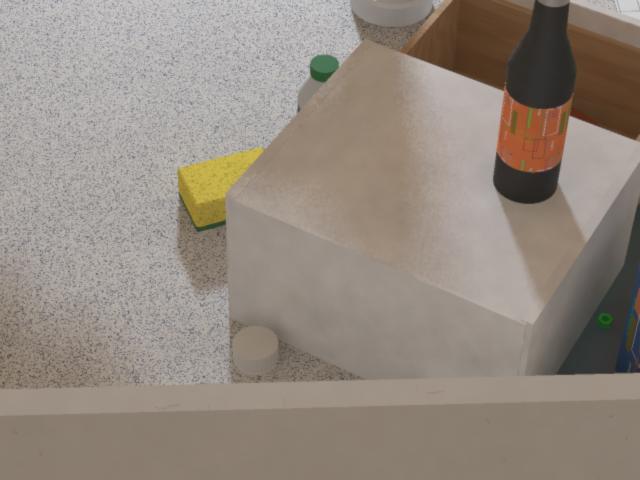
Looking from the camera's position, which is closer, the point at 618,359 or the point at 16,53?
the point at 618,359

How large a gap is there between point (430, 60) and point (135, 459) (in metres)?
0.893

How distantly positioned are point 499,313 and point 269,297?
25.6 centimetres

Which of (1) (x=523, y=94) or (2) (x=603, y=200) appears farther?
(2) (x=603, y=200)

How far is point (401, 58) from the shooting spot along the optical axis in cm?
165.0

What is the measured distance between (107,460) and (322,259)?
1.718ft

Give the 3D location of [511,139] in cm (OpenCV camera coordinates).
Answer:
(17.0, -8.9, 146.2)

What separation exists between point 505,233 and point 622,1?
200.5 cm

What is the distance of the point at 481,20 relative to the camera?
1809 millimetres

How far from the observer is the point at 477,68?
1857mm

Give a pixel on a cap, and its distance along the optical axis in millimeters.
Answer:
[255, 350], 1566 millimeters

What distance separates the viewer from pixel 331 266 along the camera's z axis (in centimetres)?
148.9

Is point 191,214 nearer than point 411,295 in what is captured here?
No

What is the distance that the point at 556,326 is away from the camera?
1496mm

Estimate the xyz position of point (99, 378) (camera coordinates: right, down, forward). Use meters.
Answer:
(-0.210, 0.132, 1.567)

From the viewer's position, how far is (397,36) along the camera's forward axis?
193.9 cm

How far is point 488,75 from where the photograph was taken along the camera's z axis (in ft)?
6.085

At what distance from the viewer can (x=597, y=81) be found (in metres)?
1.779
